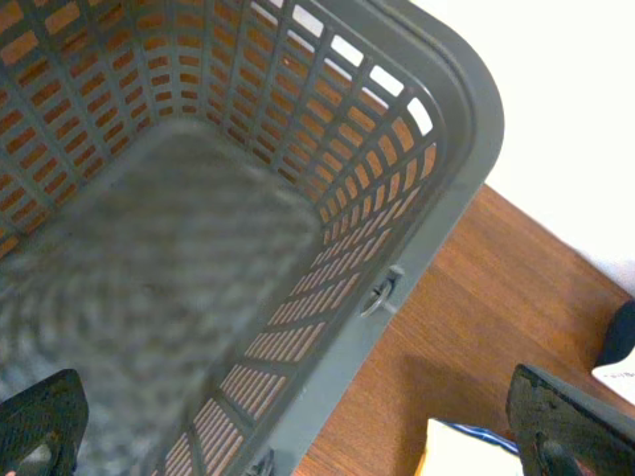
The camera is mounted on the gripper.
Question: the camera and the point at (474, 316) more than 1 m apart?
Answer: no

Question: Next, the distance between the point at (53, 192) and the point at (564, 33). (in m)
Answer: 0.507

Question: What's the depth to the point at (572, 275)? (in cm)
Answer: 58.9

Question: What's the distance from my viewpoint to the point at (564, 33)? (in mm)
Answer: 411

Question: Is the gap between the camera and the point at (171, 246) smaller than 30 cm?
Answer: no

